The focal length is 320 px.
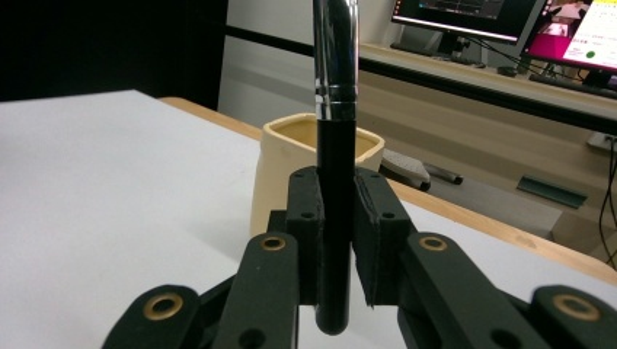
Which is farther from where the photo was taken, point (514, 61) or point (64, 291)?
point (514, 61)

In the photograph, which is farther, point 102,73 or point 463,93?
point 102,73

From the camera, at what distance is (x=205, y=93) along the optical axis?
67.04 inches

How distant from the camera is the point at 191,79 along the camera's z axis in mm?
1566

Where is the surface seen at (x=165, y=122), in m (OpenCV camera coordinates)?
(-0.224, -0.081, 0.495)

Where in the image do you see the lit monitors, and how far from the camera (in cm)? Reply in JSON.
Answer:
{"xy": [575, 34], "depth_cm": 129.5}

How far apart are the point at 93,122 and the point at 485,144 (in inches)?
52.01

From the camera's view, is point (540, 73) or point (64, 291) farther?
point (540, 73)

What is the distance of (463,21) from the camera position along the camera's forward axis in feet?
4.94

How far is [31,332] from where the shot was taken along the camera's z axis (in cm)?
17.8

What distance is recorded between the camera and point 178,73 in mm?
1510

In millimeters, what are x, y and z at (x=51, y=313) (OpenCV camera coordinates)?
(-155, 84, 190)

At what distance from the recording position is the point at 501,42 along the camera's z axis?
57.58 inches

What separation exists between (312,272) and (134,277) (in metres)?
0.20

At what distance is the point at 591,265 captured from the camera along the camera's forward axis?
14.79 inches

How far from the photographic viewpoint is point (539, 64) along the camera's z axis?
1.49m

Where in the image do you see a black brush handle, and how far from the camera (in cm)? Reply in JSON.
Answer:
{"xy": [335, 218], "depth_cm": 9.3}

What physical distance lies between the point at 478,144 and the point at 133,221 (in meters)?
1.33

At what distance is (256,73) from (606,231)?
165.2 centimetres
